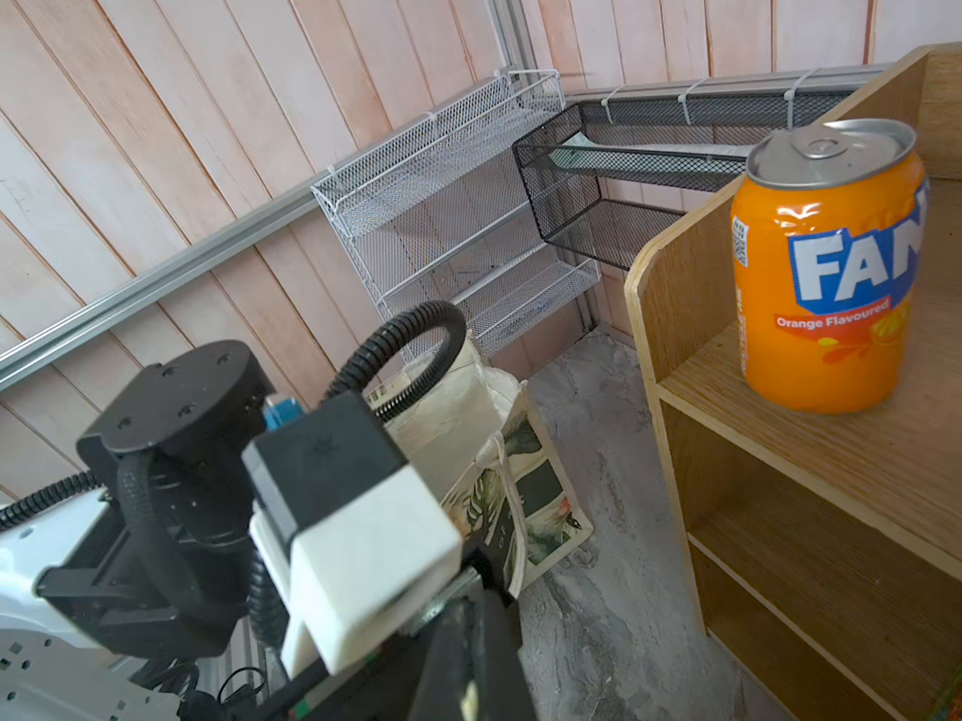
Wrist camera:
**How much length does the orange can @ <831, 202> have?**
11.8 centimetres.

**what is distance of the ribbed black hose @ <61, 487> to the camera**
24.8 centimetres.

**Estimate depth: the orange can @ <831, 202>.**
17.2 centimetres.

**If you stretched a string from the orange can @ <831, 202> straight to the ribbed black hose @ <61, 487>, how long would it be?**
37.1 centimetres.

